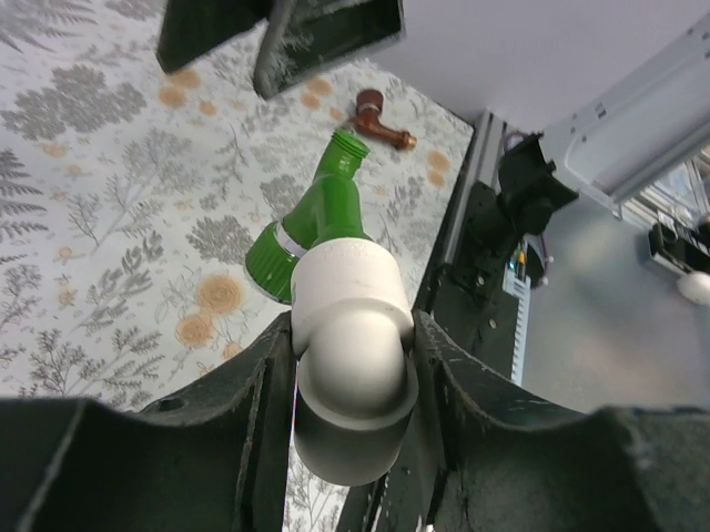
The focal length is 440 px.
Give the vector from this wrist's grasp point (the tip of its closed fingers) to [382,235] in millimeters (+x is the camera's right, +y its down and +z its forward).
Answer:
(26, -57, 368)

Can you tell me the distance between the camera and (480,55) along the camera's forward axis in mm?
708

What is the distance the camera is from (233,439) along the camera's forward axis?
0.207 ft

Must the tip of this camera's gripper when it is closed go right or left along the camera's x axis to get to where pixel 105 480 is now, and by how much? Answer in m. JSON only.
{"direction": "left", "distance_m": 0.020}

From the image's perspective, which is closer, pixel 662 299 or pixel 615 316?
pixel 615 316

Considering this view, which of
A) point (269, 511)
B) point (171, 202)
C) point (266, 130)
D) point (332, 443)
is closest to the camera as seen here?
point (269, 511)

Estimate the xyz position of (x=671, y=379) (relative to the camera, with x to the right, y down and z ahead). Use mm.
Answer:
(436, 158, 605)

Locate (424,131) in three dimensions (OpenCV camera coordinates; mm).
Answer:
(96, -208, 664)

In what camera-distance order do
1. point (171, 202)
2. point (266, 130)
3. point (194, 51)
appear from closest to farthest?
point (194, 51), point (171, 202), point (266, 130)

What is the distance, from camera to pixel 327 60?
20.5 cm

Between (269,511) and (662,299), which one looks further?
(662,299)

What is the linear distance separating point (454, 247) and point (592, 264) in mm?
269

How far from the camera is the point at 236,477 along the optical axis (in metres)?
0.064

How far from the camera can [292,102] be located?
56.9cm

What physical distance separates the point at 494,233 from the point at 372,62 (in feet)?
1.182

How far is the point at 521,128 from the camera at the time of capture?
0.786m

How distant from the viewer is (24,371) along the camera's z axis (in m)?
0.305

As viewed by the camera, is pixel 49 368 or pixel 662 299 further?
pixel 662 299

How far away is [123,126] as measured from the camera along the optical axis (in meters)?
0.441

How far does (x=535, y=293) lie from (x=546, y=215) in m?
0.142

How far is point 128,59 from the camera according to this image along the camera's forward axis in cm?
48.8

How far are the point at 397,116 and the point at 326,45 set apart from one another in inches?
18.60

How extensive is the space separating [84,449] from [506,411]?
0.189 ft

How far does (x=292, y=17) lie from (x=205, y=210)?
0.933ft

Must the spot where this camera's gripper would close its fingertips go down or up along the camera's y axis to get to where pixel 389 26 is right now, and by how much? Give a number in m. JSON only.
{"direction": "up", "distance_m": 0.139}

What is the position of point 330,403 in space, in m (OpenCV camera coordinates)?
(-0.008, 0.035, 0.111)

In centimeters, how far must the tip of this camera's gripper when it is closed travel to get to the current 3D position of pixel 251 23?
22.1
